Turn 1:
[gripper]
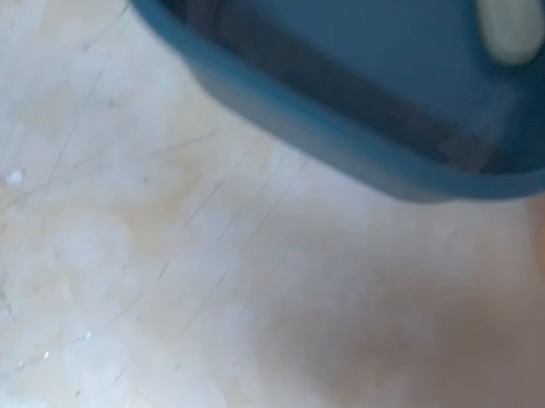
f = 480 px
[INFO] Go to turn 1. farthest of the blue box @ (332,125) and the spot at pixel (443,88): The spot at pixel (443,88)
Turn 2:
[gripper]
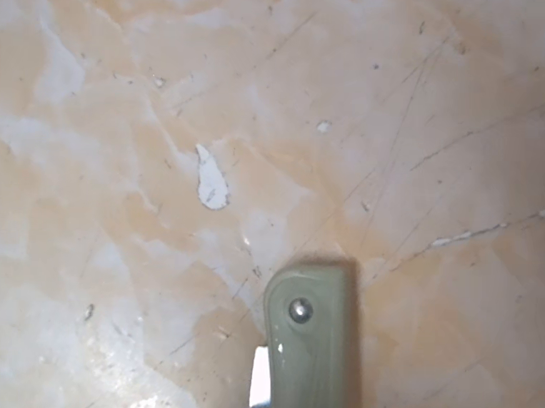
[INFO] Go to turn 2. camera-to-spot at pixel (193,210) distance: 131 millimeters
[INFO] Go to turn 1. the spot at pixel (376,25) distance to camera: 210 millimeters
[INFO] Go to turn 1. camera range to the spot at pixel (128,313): 188 millimeters
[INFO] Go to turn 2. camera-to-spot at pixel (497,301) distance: 122 millimeters
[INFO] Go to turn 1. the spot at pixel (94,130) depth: 203 millimeters
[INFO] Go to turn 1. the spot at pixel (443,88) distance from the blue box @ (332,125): 93 millimeters
